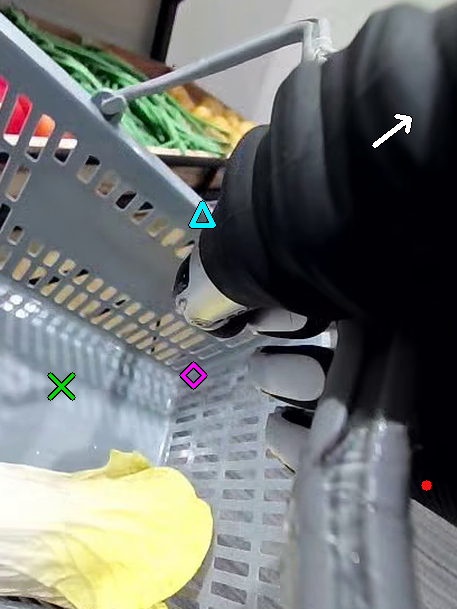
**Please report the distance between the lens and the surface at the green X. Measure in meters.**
0.301 m.

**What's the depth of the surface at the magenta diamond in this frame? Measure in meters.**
0.372 m.

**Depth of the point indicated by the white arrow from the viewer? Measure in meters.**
0.043 m.

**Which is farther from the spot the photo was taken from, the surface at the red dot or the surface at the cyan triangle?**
The surface at the cyan triangle.

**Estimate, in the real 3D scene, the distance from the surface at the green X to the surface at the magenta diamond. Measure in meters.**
0.134 m.

